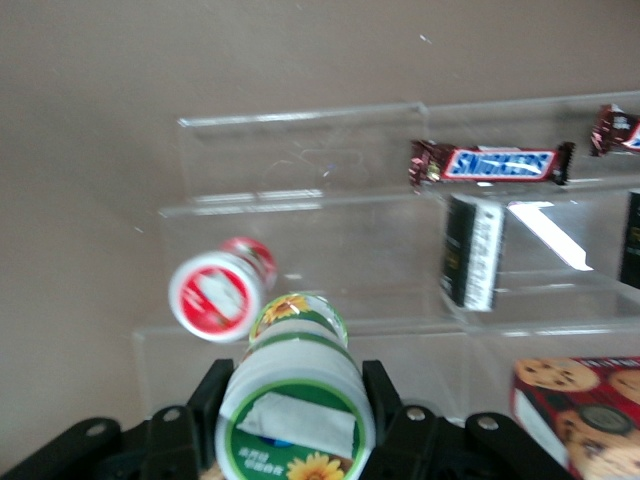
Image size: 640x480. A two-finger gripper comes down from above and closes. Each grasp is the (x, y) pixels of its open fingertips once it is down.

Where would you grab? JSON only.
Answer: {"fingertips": [[416, 279], [517, 220]]}

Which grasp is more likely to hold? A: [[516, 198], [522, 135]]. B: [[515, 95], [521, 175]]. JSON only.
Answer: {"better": "A", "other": "finger_hits_object"}

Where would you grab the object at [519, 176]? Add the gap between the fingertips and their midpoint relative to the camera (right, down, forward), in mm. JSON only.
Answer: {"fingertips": [[500, 127], [507, 205]], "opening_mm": 75, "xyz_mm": [172, -71, 368]}

